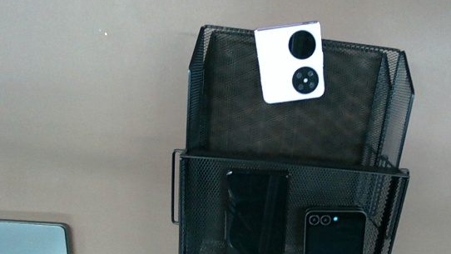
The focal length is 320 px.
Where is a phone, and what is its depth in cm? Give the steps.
Position in the image: (255, 211)
Endpoints: (224, 229), (284, 231)
Size in pixels = √((284 − 224)² + (231 − 229)²) = 60 px
Physical size ≈ 6.9 cm
Distance = focal length × physical size ÷ size in pixels = 320 × 6.9 ÷ 60 = 36.8 cm
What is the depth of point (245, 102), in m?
0.47
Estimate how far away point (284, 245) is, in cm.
38.2
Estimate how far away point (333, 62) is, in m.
0.46
